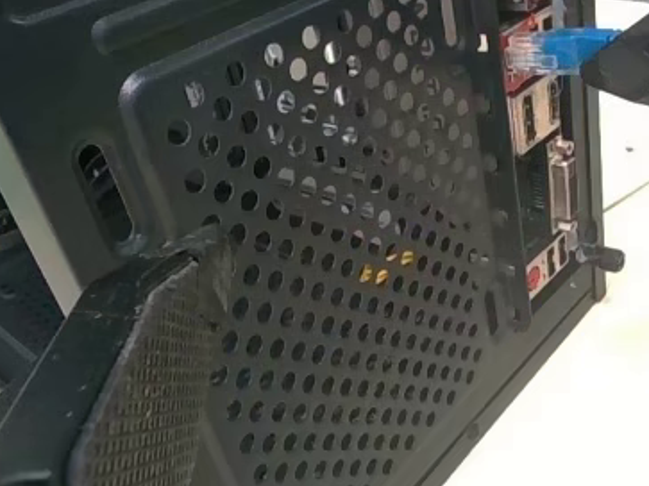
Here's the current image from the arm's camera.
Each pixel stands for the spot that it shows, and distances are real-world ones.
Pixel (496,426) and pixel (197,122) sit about 17.3 cm from each other.
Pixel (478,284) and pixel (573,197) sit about 6.3 cm from each other.
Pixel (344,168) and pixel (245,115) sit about 3.3 cm from each other.
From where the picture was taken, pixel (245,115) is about 15.0 cm away.
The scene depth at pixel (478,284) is 22.7 cm.
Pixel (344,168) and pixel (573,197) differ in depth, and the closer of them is pixel (344,168).
